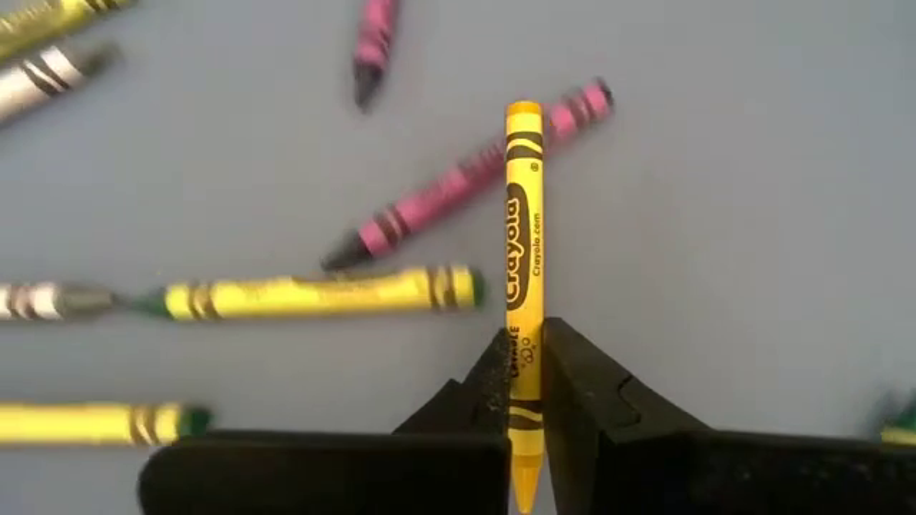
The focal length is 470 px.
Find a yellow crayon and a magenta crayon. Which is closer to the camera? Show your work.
Yellow crayon: pixel (523, 116), depth ~ 10.6 cm
Magenta crayon: pixel (369, 62), depth ~ 13.4 cm
Depths: 10.6 < 13.4
Answer: yellow crayon
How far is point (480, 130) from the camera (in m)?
0.134
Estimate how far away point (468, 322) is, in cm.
12.1
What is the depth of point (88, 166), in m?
0.133
